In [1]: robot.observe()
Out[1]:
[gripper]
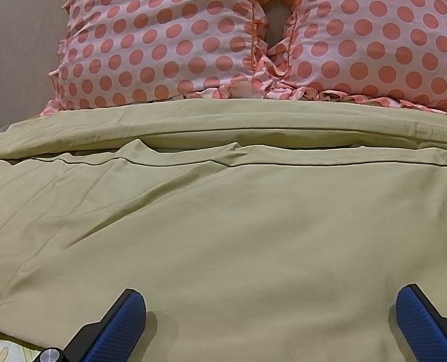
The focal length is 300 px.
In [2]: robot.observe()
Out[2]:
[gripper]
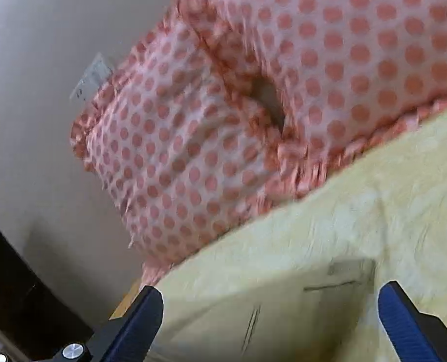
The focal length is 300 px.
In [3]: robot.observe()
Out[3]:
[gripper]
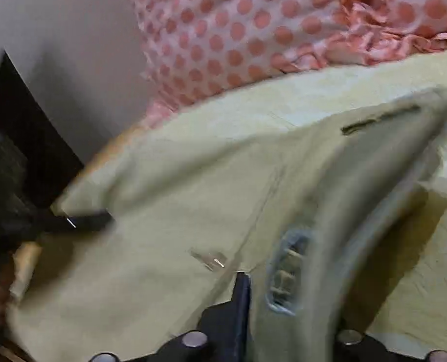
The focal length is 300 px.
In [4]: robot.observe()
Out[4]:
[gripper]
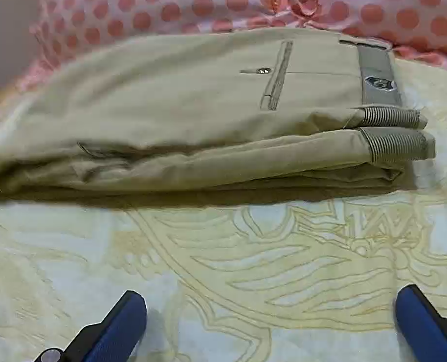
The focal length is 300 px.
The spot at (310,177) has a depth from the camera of 15.9 cm.
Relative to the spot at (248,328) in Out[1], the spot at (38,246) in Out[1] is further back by 5.3 cm.
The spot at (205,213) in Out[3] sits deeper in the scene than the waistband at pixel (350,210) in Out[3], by 12.2 cm.
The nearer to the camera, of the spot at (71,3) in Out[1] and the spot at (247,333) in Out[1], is the spot at (247,333) in Out[1].
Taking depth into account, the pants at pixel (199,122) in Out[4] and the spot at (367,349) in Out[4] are 14.7 cm apart.
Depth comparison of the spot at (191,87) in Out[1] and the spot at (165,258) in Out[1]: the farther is the spot at (191,87) in Out[1].
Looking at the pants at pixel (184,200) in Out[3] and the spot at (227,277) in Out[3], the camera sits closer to the spot at (227,277) in Out[3].
